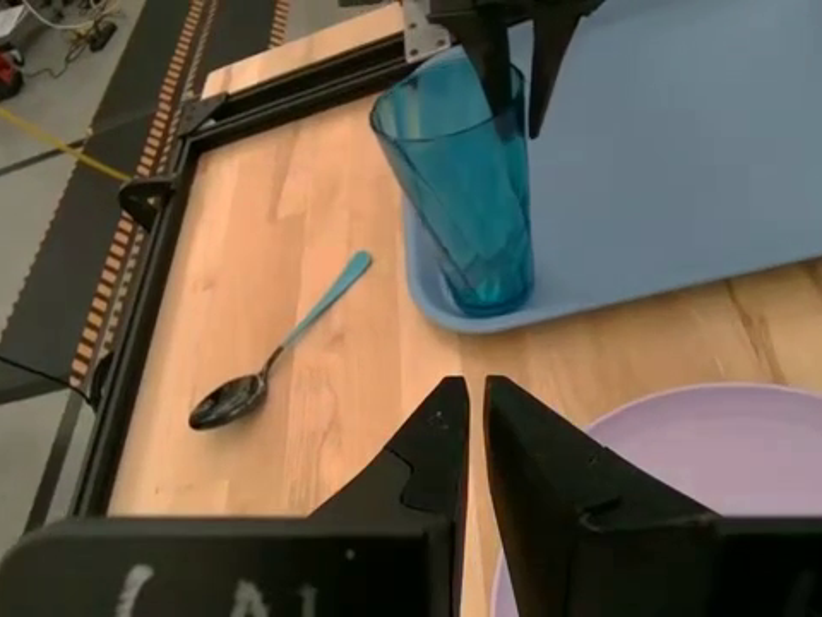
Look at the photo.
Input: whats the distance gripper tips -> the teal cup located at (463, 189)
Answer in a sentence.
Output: The straight-line distance between the gripper tips and the teal cup located at (463, 189) is 22.1 cm.
